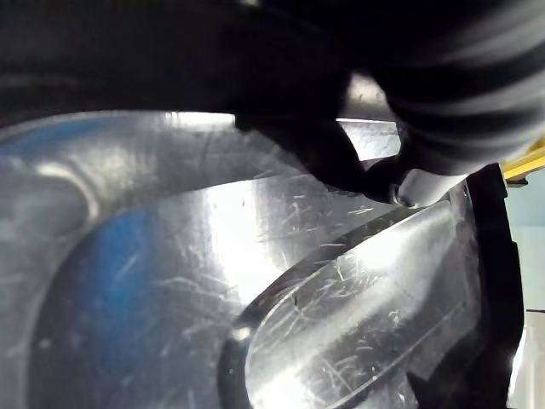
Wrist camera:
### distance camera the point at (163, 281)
It's 68 mm away.

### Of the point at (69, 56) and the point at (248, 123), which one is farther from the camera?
Looks like the point at (248, 123).

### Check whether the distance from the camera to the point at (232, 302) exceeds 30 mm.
yes

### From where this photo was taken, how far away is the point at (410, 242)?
Around 128 mm.

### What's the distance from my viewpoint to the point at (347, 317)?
It's about 106 mm away.

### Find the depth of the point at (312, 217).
I'd say 94 mm.

